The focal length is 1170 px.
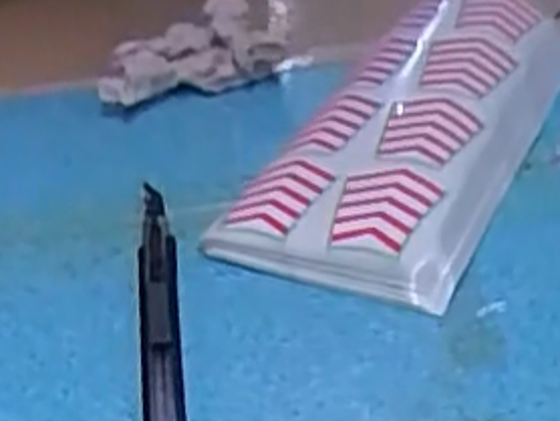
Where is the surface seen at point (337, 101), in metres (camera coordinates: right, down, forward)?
(0.027, -0.050, 0.547)

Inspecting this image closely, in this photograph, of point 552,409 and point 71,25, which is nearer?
point 552,409

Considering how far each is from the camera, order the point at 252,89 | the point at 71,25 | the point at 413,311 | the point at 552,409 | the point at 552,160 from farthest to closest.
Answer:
the point at 71,25, the point at 252,89, the point at 552,160, the point at 413,311, the point at 552,409

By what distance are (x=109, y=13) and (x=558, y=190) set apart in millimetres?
309

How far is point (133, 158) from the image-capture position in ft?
1.80

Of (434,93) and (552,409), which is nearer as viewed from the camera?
(552,409)

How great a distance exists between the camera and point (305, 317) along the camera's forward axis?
449mm

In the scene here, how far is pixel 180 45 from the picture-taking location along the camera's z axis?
0.58 meters

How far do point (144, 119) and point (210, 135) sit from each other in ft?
0.11

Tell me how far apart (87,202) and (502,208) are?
0.587ft

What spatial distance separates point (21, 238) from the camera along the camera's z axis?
1.650ft

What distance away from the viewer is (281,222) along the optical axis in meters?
0.48

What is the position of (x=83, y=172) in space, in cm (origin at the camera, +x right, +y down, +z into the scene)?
(-8.7, -1.6, 53.9)

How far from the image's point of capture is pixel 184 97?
0.57m

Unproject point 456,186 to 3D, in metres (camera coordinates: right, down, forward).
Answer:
(0.072, -0.010, 0.477)

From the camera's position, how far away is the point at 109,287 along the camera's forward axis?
0.47m

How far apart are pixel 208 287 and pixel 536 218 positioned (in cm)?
14.1

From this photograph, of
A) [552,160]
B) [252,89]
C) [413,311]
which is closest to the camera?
[413,311]

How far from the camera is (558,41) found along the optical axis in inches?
22.40

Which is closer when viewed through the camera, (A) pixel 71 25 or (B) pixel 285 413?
(B) pixel 285 413

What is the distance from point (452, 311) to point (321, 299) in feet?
0.17

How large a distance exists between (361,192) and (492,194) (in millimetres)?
61

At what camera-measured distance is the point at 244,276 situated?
469mm
